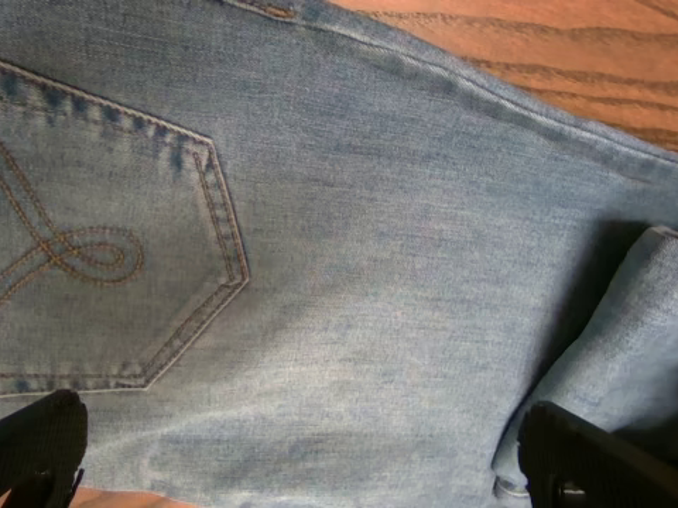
Is the pocket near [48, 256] closer to the image's right edge than to its left edge?
no

Seen from the camera, would moving leftward make the gripper's sideways miss of the pocket worse?
no

